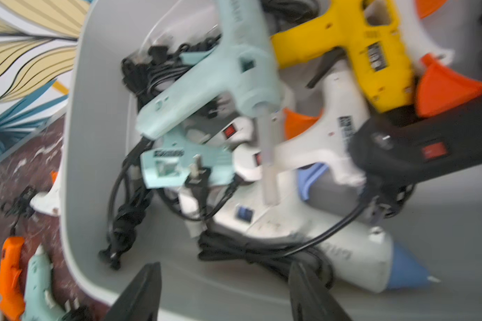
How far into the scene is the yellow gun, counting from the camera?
Around 179 millimetres

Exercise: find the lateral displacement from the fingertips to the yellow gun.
113 millimetres right

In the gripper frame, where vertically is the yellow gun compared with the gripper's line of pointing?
67 millimetres up

